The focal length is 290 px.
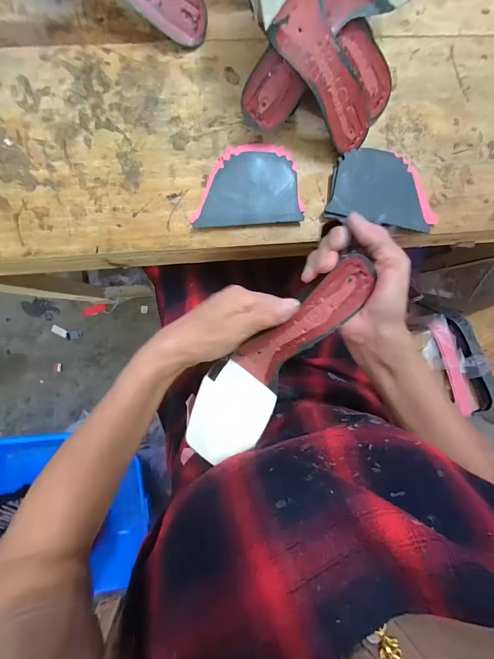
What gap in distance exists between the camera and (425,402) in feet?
0.91

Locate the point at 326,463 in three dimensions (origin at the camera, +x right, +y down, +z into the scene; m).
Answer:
(0.056, 0.094, 0.204)

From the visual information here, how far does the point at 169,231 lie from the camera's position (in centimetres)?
35.0

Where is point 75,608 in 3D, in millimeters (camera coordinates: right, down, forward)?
(-107, 173, 179)

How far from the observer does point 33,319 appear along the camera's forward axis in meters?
1.01

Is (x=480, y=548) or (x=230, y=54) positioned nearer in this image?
(x=480, y=548)

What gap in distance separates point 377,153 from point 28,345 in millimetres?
1150

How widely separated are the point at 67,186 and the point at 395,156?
39.7 cm

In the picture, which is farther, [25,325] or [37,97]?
[25,325]

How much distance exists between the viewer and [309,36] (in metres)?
0.28

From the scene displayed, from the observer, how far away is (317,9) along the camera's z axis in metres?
0.27

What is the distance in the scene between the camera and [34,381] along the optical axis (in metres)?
0.99

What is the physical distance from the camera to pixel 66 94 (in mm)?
339

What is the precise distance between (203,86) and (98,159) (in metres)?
0.15

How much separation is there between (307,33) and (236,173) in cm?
13.6

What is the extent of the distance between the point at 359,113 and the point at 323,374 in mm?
328

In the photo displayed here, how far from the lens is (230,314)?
251 mm

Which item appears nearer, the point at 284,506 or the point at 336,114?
the point at 284,506

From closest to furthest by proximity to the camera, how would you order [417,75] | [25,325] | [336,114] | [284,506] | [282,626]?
[282,626]
[284,506]
[336,114]
[417,75]
[25,325]

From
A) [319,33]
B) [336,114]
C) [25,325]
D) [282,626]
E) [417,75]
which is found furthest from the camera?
[25,325]

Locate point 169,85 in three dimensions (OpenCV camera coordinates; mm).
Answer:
(-92, -290, 342)

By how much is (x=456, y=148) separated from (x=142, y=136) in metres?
0.39

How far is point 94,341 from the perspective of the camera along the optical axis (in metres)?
1.01
